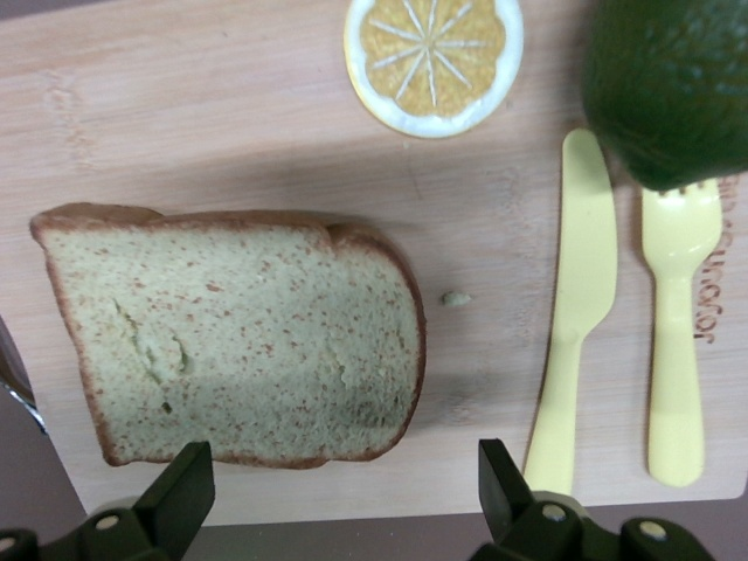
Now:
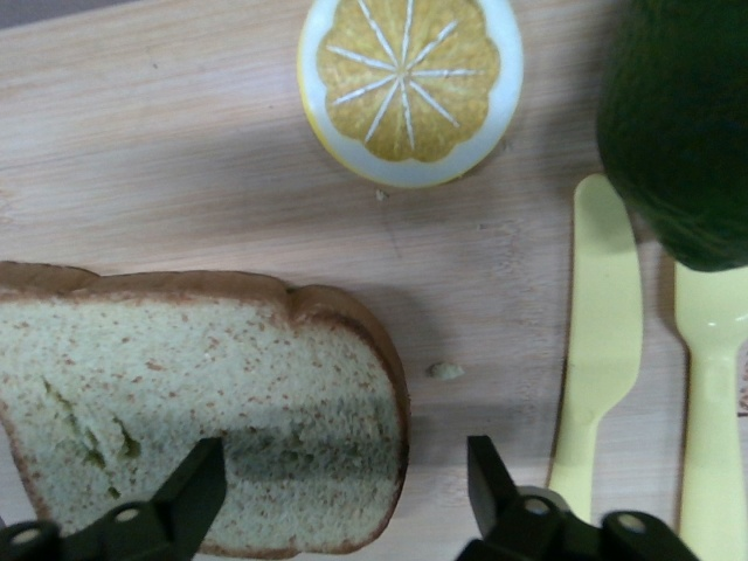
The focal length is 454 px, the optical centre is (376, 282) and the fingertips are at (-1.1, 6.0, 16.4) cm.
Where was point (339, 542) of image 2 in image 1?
[362, 450]
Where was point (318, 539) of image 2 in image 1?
[344, 447]
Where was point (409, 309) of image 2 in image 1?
[427, 243]
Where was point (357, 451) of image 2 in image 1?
[382, 363]
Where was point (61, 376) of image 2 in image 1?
[130, 298]
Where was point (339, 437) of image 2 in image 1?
[367, 350]
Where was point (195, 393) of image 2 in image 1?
[247, 311]
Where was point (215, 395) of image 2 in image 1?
[264, 313]
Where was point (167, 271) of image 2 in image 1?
[223, 211]
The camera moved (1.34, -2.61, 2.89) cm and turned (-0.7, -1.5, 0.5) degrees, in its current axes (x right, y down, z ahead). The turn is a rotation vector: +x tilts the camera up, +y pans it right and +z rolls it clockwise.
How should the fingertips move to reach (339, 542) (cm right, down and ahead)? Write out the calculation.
Same point in image 1: (362, 450)
Lens distortion: small
Without the rotation = (362, 450) rotated by (0.7, 1.5, -0.5) degrees = (375, 444)
Disparity in y = 444 - 542 = -98 px
Pixels from centre = 444 - 282 = 162 px
Depth = (focal length * move down - pixels from centre * move ahead) / disparity = (454 * (-2.61) - 162 * 2.89) / (-98) = (-1184.94 - 468.18) / (-98) = -1653.12 / (-98) = 16.9 cm
Right of the camera = (x - centre x) * depth / focal length = (339 - 376) * 16.9 / 454 = -1.4 cm
Down from the camera = (y - centre y) * depth / focal length = (542 - 282) * 16.9 / 454 = 9.7 cm
From the fingertips = (right, down, depth) - fingertips = (-1.4, 9.7, 16.9) - (-1.1, 6.0, 16.4) = (-0.3, 3.7, 0.5) cm
Between the fingers? no
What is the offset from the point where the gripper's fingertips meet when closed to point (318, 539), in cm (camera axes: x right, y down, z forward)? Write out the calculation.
Same point in image 1: (344, 447)
Lens distortion: small
Without the rotation = (344, 447) rotated by (0.7, 1.5, -0.5) degrees = (357, 441)
Disparity in y = 441 - 539 = -98 px
Pixels from centre = 441 - 282 = 159 px
Depth = (focal length * move down - pixels from centre * move ahead) / disparity = (454 * (-2.61) - 159 * 2.89) / (-98) = (-1184.94 - 459.51) / (-98) = -1644.45 / (-98) = 16.8 cm
Right of the camera ~ -2.2 cm
Down from the camera ~ 9.7 cm
From the fingertips = (right, down, depth) - fingertips = (-2.2, 9.7, 16.8) - (-1.1, 6.0, 16.4) = (-1.1, 3.7, 0.4) cm
Between the fingers? no
